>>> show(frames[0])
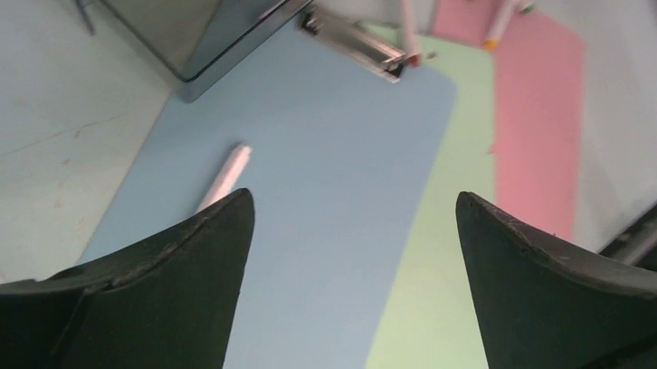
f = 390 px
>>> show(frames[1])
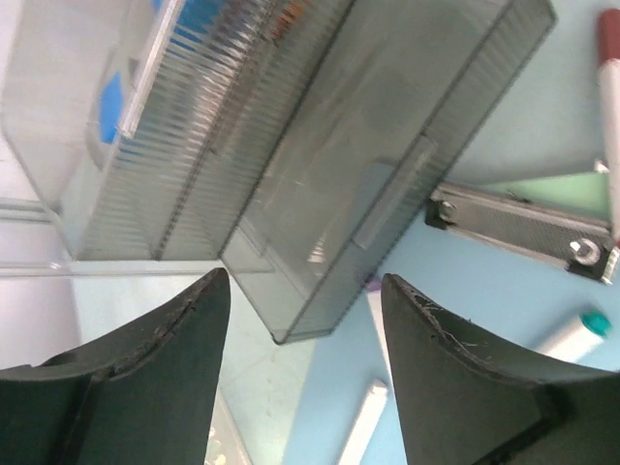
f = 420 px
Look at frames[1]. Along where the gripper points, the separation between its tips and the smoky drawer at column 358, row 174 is 13.9 centimetres.
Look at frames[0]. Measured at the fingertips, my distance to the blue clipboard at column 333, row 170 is 17.1 centimetres.
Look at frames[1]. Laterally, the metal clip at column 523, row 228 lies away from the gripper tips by 11.4 centimetres to the right.
